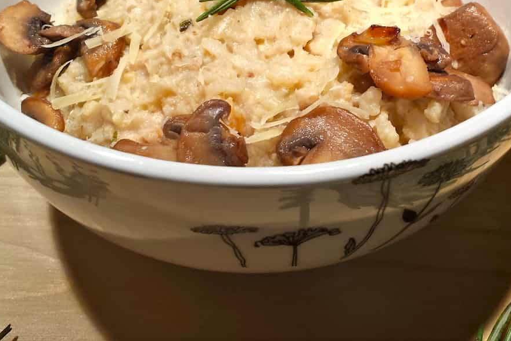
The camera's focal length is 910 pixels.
1. Range to the creamy risotto at 262,33? Report lengths in inches. Roughly is fine. Number only.
8
